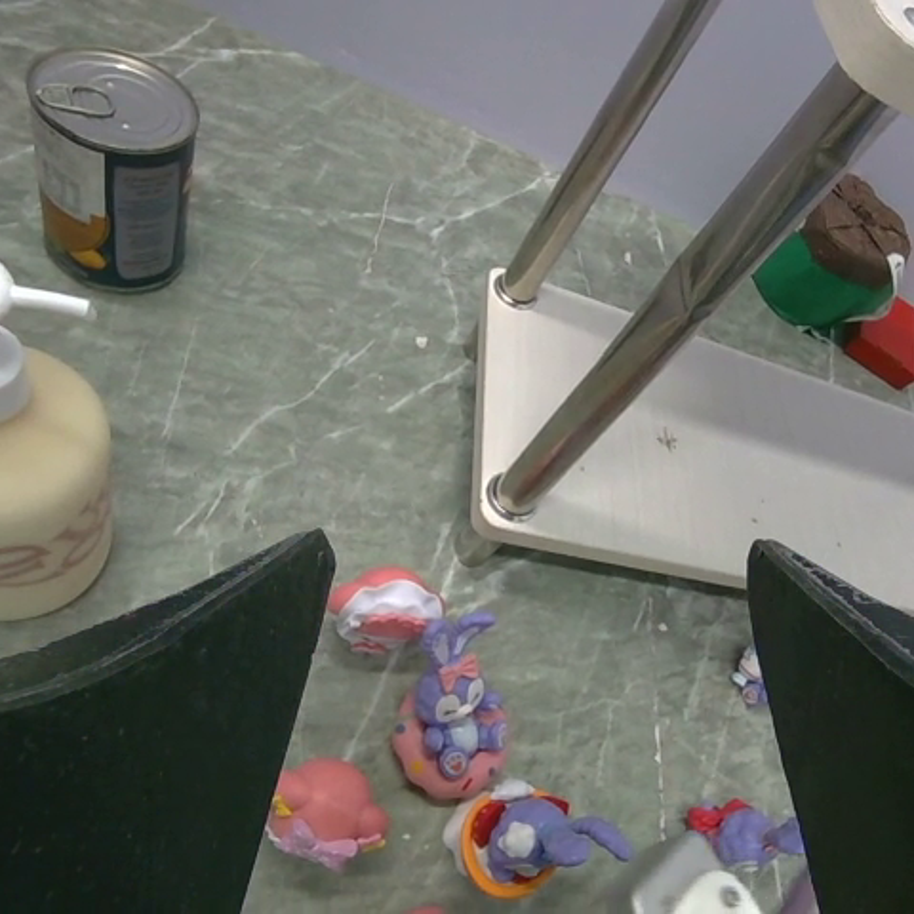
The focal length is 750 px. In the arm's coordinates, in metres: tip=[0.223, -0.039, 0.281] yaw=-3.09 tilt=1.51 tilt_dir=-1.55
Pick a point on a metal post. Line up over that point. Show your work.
Metal post: pixel (671, 37)
Where the gripper would land: (304, 774)
Gap right in the image ≈ 0.064 m
Gap up in the image ≈ 0.300 m
Image right, in the arm's axes = (cos(yaw), sin(yaw)) = (cos(-3.09), sin(-3.09)) = (-0.999, -0.052)
Image up, in the arm's axes = (-sin(yaw), cos(yaw)) = (0.052, -0.999)
Move = gap right · image right + gap up · image up = 0.064 · (-0.999, -0.052) + 0.300 · (0.052, -0.999) = (-0.048, -0.303) m
Goal = tip + move = (0.223, -0.039) + (-0.048, -0.303) = (0.175, -0.342) m
Length of the move = √((-0.048)² + (-0.303)²) = 0.307 m
Lined up already (within 0.02 m)? 0.307 ≥ 0.02, so no
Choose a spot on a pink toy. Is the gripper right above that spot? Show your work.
Pink toy: pixel (324, 819)
Where the gripper would land: (304, 774)
Gap right in the image ≈ 0.011 m
Gap up in the image ≈ -0.017 m
Image right, in the arm's axes = (cos(yaw), sin(yaw)) = (cos(-3.09), sin(-3.09)) = (-0.999, -0.052)
Image up, in the arm's axes = (-sin(yaw), cos(yaw)) = (0.052, -0.999)
Move = gap right · image right + gap up · image up = 0.011 · (-0.999, -0.052) + (-0.017) · (0.052, -0.999) = (-0.012, 0.016) m
Goal = tip + move = (0.223, -0.039) + (-0.012, 0.016) = (0.211, -0.023) m
Length of the move = √((-0.012)² + 0.016²) = 0.02000 m
Lined up (within 0.02 m)? 0.02000 ≥ 0.02, so no
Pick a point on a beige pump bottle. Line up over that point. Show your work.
Beige pump bottle: pixel (31, 419)
Where the gripper would land: (304, 774)
Gap right in the image ≈ -0.130 m
Gap up in the image ≈ 0.087 m
Image right, in the arm's axes = (cos(yaw), sin(yaw)) = (cos(-3.09), sin(-3.09)) = (-0.999, -0.052)
Image up, in the arm's axes = (-sin(yaw), cos(yaw)) = (0.052, -0.999)
Move = gap right · image right + gap up · image up = -0.130 · (-0.999, -0.052) + 0.087 · (0.052, -0.999) = (0.134, -0.080) m
Goal = tip + move = (0.223, -0.039) + (0.134, -0.080) = (0.357, -0.119) m
Length of the move = √(0.134² + (-0.080)²) = 0.156 m
Lined up already (within 0.02 m)? 0.156 ≥ 0.02, so no
